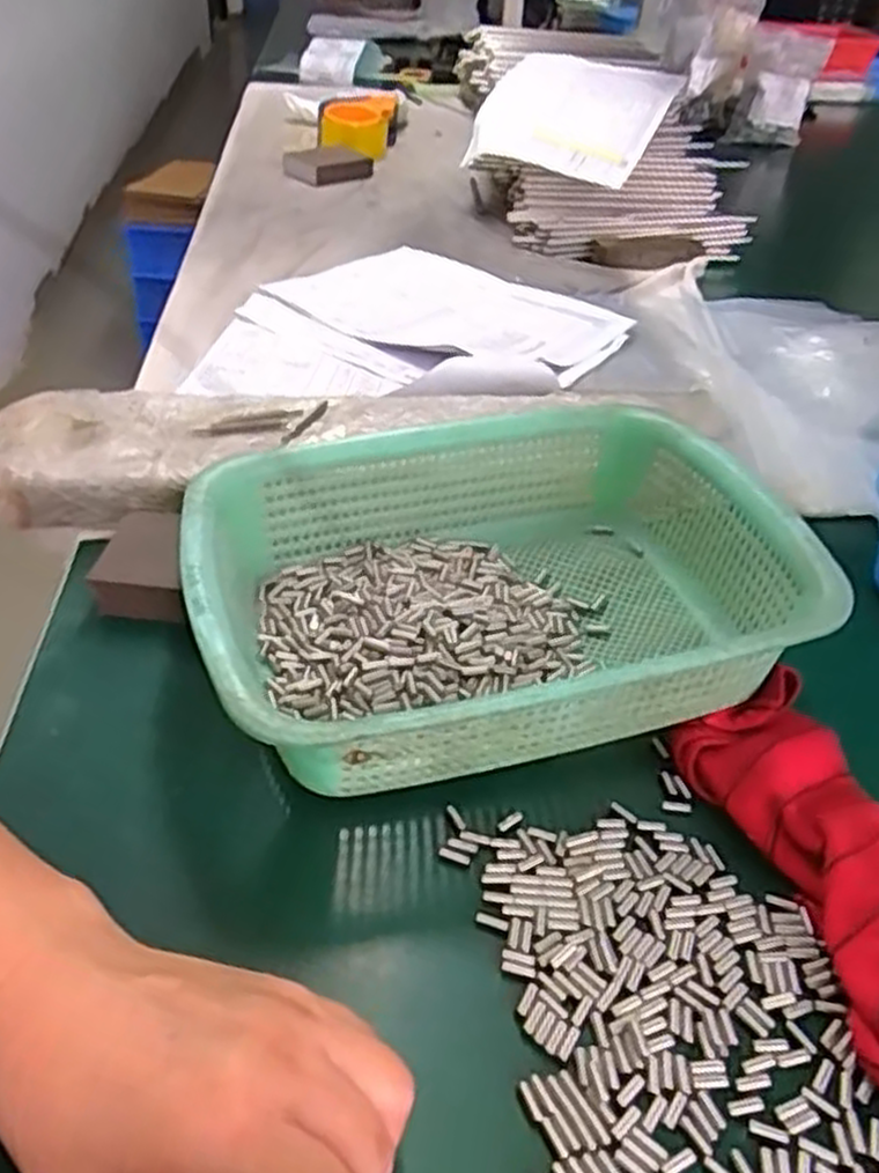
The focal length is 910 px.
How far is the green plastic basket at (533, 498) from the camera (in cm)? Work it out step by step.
Edges: (198, 648), (824, 545)
True span ≈ 33.0 cm
Span in the image = sqrt((824 - 198)^2 + (648 - 545)^2) = 634 px
Distance from the camera = focal length * true span / span in the image = 910 * 33.0 / 634 = 47.4 cm
